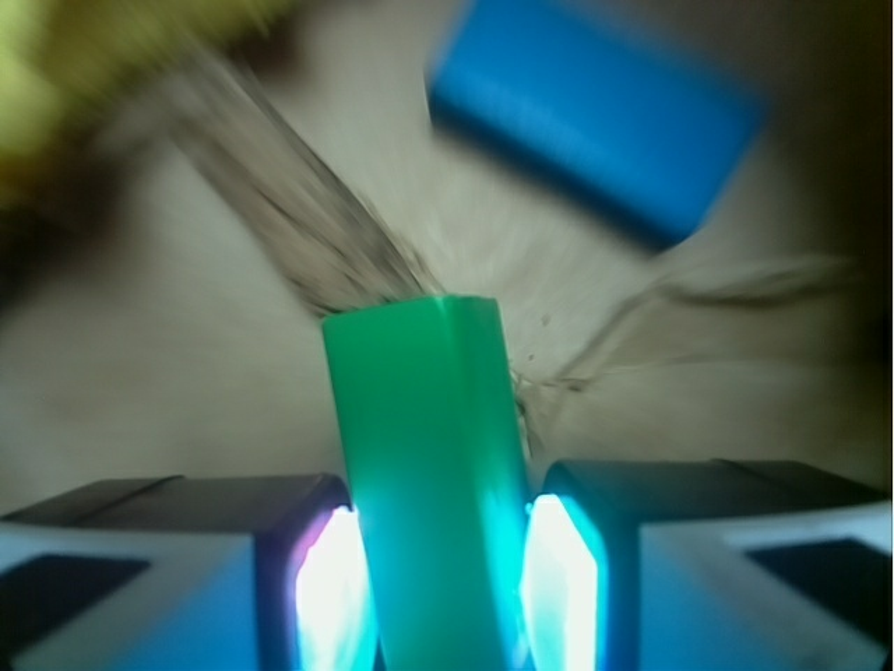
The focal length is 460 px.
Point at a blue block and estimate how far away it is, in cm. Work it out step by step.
Location: (594, 112)
Endpoints: (457, 29), (724, 183)
Apparent size = sqrt((724 - 457)**2 + (183 - 29)**2) = 308 px
Actual size ~ 6.1 cm
Distance from the camera = focal length * actual size / apparent size = 460 * 6.1 / 308 = 9.1 cm
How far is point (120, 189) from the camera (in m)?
0.099
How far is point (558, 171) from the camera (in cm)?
9.3
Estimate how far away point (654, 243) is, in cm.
9.7
